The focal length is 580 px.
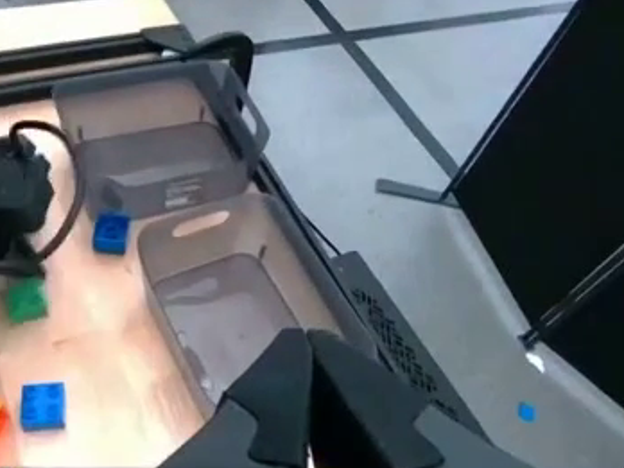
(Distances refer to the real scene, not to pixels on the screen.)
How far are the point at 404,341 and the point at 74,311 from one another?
1.772 ft

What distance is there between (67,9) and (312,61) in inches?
64.75

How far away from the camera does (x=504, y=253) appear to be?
1771mm

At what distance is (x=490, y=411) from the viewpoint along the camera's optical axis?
1516 mm

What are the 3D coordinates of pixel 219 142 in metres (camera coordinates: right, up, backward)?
(-0.111, 0.108, -0.681)

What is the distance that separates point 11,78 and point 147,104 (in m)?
0.169

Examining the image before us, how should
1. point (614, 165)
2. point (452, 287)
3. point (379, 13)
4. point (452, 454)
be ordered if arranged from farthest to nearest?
point (379, 13) > point (452, 287) > point (614, 165) > point (452, 454)

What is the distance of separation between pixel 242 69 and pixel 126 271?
0.363 m

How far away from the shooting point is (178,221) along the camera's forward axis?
1.686 ft

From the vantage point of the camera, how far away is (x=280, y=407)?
7.0cm

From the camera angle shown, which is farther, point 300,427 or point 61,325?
point 61,325

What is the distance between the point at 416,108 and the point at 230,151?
1.712 m

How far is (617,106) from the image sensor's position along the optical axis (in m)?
1.391

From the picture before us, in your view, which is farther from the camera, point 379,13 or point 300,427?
point 379,13

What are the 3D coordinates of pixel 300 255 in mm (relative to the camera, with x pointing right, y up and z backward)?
(-13, -20, -550)

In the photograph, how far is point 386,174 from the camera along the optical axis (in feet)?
6.533

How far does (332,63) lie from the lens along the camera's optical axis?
92.18 inches

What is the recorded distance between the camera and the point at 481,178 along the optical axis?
6.072 feet

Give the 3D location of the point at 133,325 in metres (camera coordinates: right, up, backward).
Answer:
(-0.162, -0.083, -0.511)

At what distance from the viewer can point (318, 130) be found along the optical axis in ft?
6.734

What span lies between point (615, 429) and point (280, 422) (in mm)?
1769

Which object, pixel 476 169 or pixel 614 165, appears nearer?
pixel 614 165

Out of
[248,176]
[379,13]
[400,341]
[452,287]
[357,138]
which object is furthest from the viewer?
[379,13]
